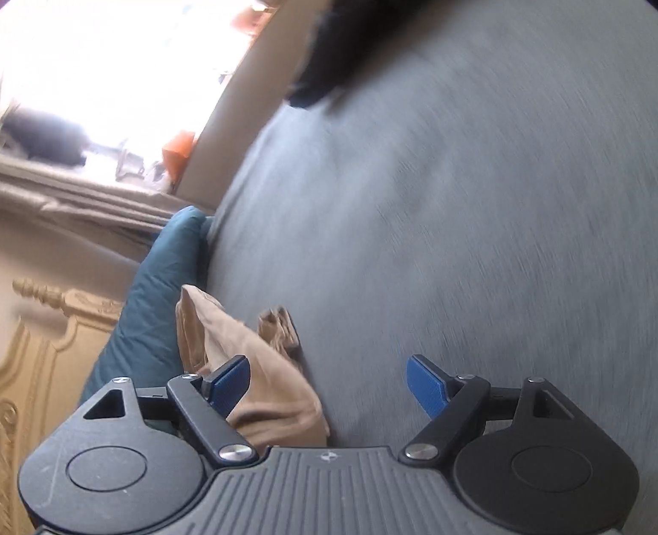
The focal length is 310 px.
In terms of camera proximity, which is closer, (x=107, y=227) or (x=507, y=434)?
(x=507, y=434)

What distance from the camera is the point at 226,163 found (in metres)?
1.450

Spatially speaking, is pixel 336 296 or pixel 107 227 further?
pixel 107 227

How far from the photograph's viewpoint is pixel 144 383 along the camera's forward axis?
53.9 cm

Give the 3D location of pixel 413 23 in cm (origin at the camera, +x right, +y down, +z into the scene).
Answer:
(11.0, -32.6, 32.4)

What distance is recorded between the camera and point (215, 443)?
60 millimetres

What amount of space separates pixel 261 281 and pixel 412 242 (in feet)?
0.861

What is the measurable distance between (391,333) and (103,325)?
1354 millimetres

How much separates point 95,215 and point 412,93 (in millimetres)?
1464

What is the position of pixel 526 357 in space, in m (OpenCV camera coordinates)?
(0.100, 0.044, 0.135)

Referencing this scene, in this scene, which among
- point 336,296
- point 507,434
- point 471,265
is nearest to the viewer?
point 507,434

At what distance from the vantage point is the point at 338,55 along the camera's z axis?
38.8 centimetres

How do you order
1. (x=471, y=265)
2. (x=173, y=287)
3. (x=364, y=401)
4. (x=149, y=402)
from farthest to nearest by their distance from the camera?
(x=173, y=287)
(x=364, y=401)
(x=471, y=265)
(x=149, y=402)

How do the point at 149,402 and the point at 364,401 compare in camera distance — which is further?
the point at 364,401

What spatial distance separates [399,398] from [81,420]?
0.589 ft

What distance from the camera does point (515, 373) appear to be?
13.6 centimetres

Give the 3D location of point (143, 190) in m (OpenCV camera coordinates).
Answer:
(-0.933, -0.400, 1.388)

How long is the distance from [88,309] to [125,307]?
62.1cm

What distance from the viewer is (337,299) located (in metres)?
0.284

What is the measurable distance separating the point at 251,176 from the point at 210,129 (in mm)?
872

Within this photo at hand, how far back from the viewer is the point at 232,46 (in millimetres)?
1540

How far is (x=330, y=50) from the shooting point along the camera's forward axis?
383mm

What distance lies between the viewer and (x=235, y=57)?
1.588 metres
